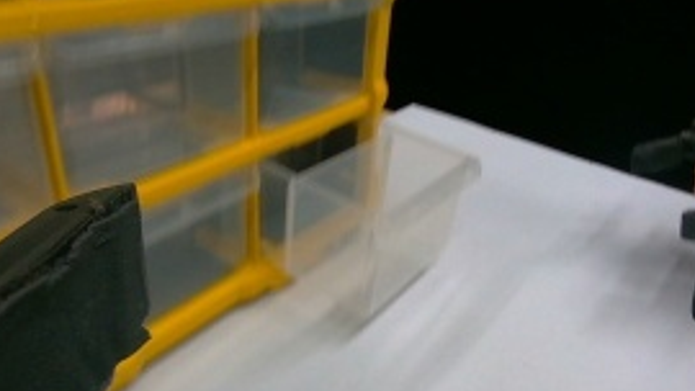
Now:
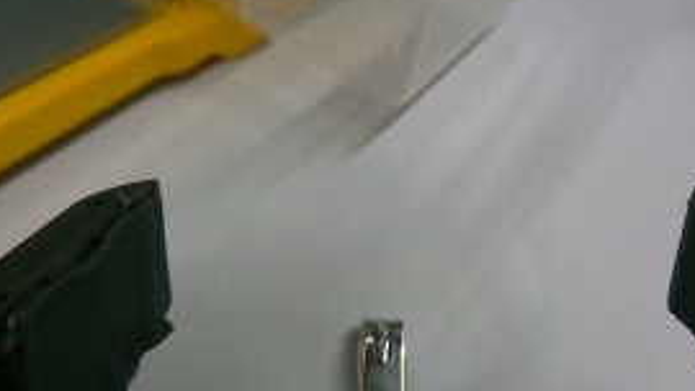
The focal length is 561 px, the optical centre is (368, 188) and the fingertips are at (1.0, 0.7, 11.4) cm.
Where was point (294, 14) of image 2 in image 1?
[311, 263]
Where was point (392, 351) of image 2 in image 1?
out of view
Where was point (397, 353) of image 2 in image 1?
out of view
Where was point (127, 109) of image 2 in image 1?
[219, 320]
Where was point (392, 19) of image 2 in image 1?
[364, 264]
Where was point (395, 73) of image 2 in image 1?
[364, 297]
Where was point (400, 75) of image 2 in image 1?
[366, 299]
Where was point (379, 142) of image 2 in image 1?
[356, 339]
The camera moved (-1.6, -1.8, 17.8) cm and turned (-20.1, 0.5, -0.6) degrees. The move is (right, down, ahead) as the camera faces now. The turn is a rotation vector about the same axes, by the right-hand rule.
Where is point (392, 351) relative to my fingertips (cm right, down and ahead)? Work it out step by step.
In image 1: out of view, so can't triangulate
Estimated depth: about 14.4 cm
Right of the camera = (x - centre x) * depth / focal length = (392 - 368) * 14.4 / 561 = 0.6 cm
Down from the camera = (y - centre y) * depth / focal length = (351 - 188) * 14.4 / 561 = 4.2 cm
From the fingertips = (right, down, depth) - fingertips = (0.6, 4.2, 14.4) - (1.0, 0.7, 11.4) = (-0.4, 3.5, 3.0) cm
If I closed now, would that point be between the fingertips? no
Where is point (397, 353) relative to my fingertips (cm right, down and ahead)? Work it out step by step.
In image 1: out of view, so can't triangulate
Estimated depth: about 14.5 cm
Right of the camera = (x - centre x) * depth / focal length = (397 - 368) * 14.5 / 561 = 0.7 cm
Down from the camera = (y - centre y) * depth / focal length = (353 - 188) * 14.5 / 561 = 4.3 cm
From the fingertips = (right, down, depth) - fingertips = (0.7, 4.3, 14.5) - (1.0, 0.7, 11.4) = (-0.3, 3.6, 3.1) cm
If I closed now, would that point be between the fingertips? no
